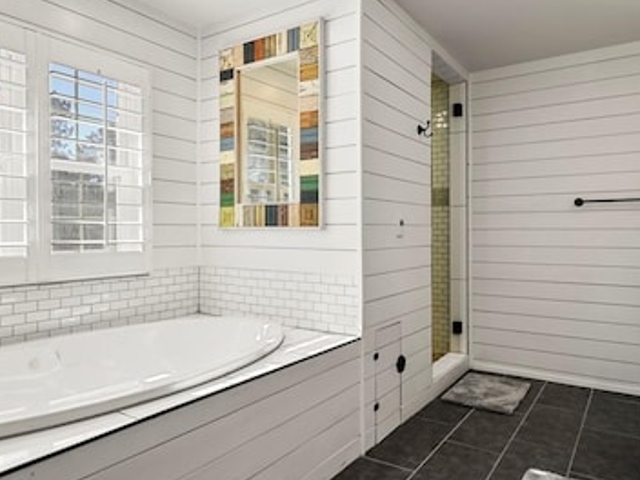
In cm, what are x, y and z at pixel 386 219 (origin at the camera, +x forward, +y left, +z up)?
(272, -40, 12)

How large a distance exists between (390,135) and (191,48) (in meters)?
1.50

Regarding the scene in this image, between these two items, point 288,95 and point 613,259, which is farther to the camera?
point 613,259

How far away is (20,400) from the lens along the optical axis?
2.05 meters

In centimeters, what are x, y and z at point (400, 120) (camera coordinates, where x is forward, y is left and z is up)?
(286, -51, 74)

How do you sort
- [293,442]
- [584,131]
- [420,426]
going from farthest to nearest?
[584,131] → [420,426] → [293,442]

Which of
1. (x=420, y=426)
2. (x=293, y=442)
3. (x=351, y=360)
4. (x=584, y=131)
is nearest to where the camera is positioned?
(x=293, y=442)

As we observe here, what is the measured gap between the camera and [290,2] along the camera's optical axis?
8.96ft

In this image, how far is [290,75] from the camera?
2739 millimetres

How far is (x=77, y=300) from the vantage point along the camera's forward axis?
2.55 meters

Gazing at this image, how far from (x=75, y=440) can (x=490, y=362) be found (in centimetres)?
334

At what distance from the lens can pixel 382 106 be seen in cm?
266

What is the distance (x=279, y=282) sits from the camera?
283cm

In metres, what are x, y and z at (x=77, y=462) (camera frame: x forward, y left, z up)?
(1.32, 0.66, -0.61)

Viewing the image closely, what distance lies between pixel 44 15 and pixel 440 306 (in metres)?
3.43

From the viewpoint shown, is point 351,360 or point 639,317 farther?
point 639,317

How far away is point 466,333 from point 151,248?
8.56 ft

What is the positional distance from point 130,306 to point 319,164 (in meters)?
1.40

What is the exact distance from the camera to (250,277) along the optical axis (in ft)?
9.80

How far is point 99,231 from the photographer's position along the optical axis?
2.65 meters

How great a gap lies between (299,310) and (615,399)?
7.74ft

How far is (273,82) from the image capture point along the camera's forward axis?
2834 mm

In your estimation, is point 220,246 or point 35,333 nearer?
point 35,333
